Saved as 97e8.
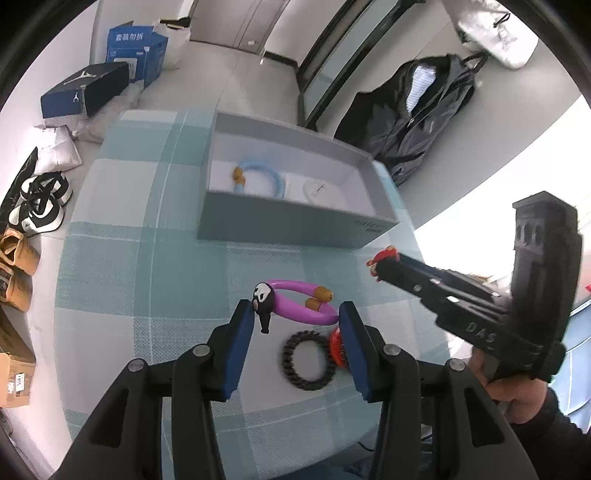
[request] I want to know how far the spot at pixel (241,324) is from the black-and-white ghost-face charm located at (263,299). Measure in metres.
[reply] About 0.019 m
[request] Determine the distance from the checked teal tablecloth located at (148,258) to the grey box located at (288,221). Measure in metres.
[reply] About 0.113 m
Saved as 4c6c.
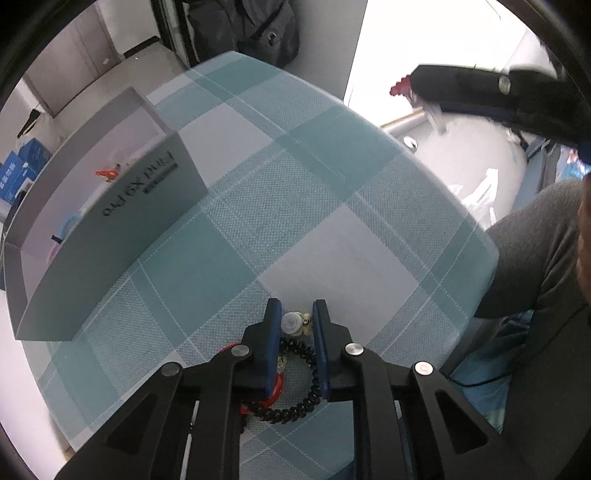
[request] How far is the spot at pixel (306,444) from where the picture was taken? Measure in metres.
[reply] About 0.105 m
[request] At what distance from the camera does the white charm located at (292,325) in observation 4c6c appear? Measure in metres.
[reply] About 0.117 m
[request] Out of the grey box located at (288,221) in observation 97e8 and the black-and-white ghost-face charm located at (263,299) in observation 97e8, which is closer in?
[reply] The black-and-white ghost-face charm
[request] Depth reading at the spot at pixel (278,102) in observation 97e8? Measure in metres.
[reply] About 1.198 m
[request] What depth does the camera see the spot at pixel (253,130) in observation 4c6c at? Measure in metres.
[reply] About 0.160 m
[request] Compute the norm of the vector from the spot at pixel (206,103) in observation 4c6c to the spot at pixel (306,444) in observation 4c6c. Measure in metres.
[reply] About 0.283 m
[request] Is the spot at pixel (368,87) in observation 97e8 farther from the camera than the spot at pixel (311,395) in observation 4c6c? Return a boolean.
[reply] True
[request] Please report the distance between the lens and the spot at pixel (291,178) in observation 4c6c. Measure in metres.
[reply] About 0.150 m
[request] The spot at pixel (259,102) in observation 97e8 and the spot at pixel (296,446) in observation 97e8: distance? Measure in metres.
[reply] About 1.426 m
